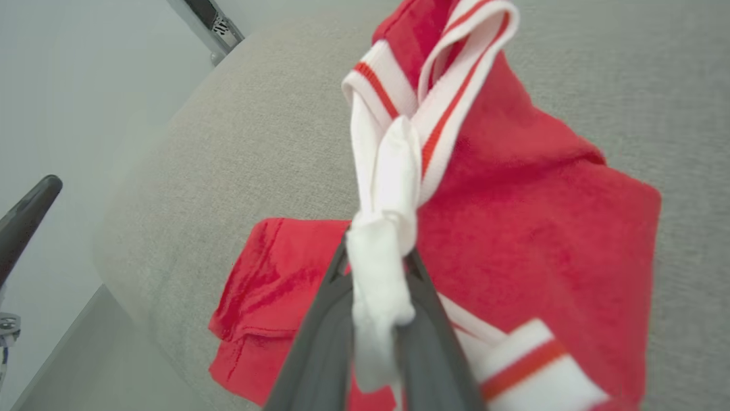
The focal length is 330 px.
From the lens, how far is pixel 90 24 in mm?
723

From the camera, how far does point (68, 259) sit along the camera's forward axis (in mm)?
765

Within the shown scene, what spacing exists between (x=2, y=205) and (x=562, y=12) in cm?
107.7

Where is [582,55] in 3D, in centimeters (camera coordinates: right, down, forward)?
(18.0, -12.4, 27.2)

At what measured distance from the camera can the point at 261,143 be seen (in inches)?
14.30

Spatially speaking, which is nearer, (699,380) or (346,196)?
(699,380)

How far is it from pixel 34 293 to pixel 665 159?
1.118 meters

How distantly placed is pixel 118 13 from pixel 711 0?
104.5cm

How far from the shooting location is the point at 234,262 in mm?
294

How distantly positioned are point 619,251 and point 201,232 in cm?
33.8

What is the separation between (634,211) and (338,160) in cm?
21.4

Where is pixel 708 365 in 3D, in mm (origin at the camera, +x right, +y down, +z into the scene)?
(160, 74, 148)

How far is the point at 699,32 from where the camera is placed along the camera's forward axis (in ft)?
0.820

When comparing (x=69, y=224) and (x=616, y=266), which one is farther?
(x=69, y=224)

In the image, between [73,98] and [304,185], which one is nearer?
[304,185]

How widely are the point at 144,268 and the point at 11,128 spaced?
25.89 inches

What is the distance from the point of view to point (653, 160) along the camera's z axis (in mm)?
203

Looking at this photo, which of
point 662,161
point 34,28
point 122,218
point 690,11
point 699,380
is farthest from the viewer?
point 34,28

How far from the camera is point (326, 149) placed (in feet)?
1.034

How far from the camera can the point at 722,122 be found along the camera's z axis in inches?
7.88

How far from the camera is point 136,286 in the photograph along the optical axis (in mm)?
346

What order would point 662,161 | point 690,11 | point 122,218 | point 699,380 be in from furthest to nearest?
point 122,218 > point 690,11 > point 662,161 > point 699,380

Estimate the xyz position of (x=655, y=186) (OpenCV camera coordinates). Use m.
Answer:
(0.172, -0.011, 0.194)
